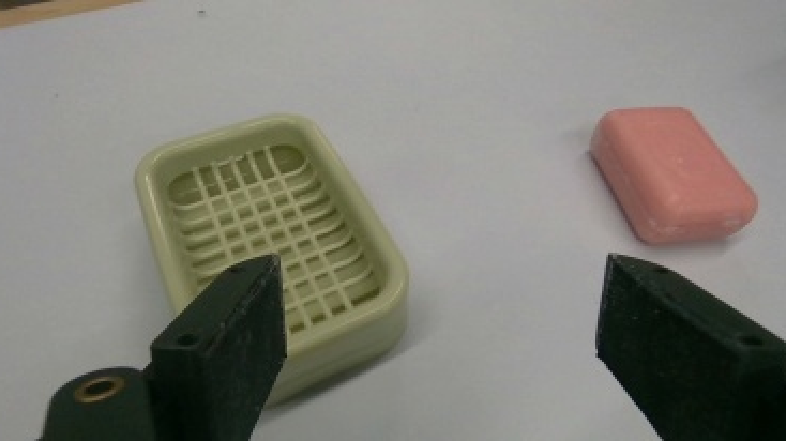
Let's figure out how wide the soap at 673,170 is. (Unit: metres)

approx. 0.055m

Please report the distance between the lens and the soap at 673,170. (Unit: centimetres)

approx. 22.4cm

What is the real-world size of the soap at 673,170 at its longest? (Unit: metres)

approx. 0.080m

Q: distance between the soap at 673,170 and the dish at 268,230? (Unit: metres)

approx. 0.194m

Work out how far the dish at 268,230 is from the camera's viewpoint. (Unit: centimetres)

approx. 20.3cm

